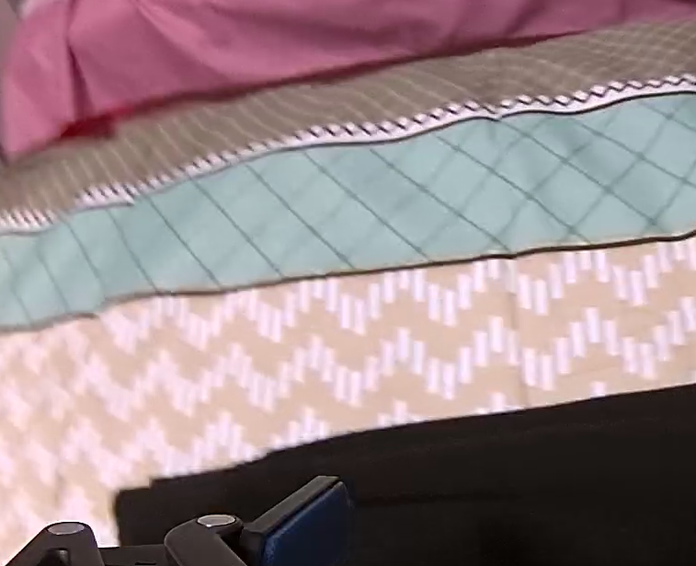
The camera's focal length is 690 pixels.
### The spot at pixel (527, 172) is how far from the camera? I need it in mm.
It's about 322 mm away.

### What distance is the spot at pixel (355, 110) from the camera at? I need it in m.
It's 0.394 m away.

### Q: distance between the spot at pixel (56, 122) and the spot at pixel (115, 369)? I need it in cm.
Straight line: 71.8 cm.

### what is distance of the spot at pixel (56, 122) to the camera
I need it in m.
About 0.934 m.

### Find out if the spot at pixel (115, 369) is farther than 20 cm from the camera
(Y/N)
Y

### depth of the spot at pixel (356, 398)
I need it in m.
That's 0.300 m.

